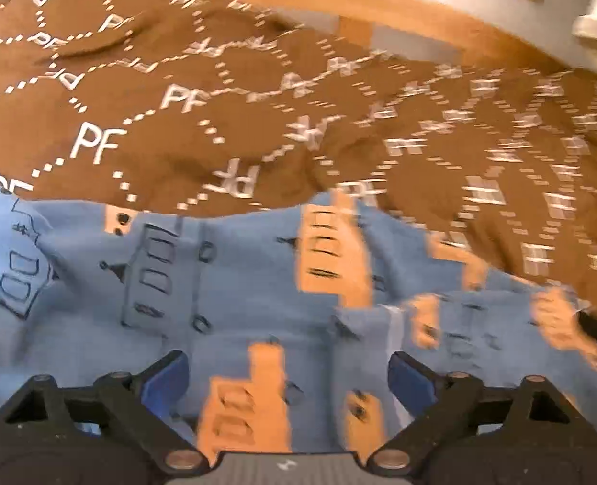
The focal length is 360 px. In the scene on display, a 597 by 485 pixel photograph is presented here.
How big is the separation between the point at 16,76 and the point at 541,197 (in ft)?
1.419

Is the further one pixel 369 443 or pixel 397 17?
pixel 397 17

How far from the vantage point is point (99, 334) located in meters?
0.142

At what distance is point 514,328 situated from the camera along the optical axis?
0.657ft

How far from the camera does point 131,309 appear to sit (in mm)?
155

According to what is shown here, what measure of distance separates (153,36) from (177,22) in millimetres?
30

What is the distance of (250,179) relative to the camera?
244 millimetres

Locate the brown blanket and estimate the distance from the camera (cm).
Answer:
(198, 96), 24.3 cm

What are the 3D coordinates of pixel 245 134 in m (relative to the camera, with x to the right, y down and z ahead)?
(-0.037, -0.078, 0.246)

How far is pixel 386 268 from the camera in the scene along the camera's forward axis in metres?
0.210

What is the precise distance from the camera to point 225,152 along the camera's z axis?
0.234 meters

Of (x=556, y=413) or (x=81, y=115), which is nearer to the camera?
(x=556, y=413)

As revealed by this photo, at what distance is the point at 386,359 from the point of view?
17.3cm

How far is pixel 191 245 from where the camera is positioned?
0.594ft

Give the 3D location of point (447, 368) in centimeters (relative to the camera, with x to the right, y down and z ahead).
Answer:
(8.3, 6.8, 17.7)

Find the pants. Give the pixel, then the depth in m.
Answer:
[198, 283], 0.177 m

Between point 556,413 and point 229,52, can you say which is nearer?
point 556,413

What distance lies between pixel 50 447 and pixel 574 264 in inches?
14.17

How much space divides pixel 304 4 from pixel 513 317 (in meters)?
0.415
